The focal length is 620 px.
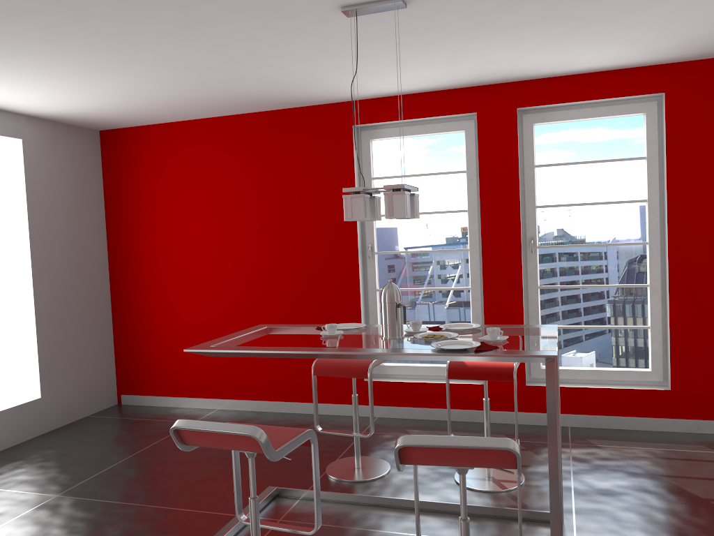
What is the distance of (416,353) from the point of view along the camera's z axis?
2.60 m

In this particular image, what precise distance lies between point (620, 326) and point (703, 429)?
2.92 feet

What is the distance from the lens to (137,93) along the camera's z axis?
175 inches

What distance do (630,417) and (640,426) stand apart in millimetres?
87

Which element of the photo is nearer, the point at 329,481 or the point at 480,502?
the point at 480,502

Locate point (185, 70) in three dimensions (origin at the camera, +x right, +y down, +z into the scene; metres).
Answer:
(-1.09, -1.25, 3.93)

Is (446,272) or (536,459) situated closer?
(536,459)

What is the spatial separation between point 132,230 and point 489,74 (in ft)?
11.4

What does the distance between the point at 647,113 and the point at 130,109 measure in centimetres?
396

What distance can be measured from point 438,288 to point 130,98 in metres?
2.78

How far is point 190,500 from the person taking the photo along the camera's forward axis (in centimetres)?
363

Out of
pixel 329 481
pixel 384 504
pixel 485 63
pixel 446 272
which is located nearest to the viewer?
pixel 384 504

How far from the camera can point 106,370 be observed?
5.80 meters

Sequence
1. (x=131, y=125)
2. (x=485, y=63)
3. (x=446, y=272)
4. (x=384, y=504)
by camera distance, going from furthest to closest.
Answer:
(x=131, y=125)
(x=446, y=272)
(x=485, y=63)
(x=384, y=504)

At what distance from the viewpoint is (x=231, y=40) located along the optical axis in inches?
133

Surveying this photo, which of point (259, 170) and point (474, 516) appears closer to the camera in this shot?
point (474, 516)

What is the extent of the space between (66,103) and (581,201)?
13.0 ft

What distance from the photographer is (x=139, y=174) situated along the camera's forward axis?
570 centimetres

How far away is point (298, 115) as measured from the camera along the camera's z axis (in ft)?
17.0

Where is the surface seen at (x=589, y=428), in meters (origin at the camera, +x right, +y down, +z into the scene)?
(1.72, 1.19, 4.58)

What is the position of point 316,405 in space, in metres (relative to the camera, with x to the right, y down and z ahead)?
(-0.25, 0.87, 3.90)

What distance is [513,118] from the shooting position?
4647 mm

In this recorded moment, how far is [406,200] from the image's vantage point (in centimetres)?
284
